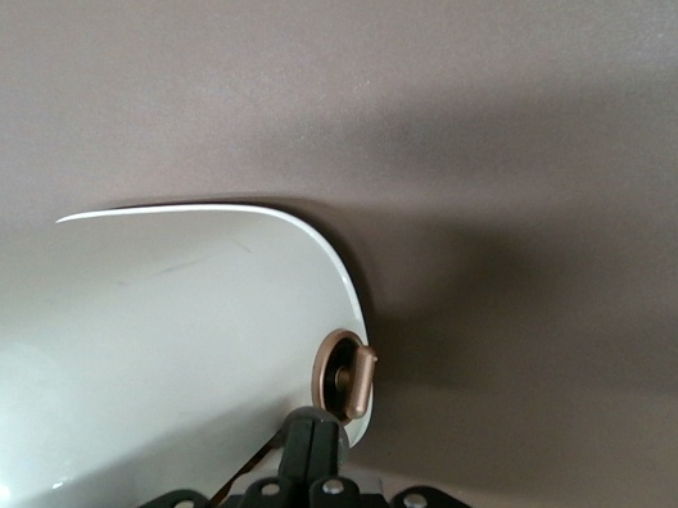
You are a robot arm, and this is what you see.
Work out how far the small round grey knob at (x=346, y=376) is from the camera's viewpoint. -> About 0.204 m from the camera.
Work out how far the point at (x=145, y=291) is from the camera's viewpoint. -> About 0.180 m from the camera.
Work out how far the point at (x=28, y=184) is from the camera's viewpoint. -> About 0.339 m from the camera.
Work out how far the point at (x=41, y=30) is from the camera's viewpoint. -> About 0.286 m from the camera.
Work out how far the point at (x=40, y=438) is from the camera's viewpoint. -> About 0.129 m from the camera.
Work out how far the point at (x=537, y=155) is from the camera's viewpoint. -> About 0.179 m from the camera.
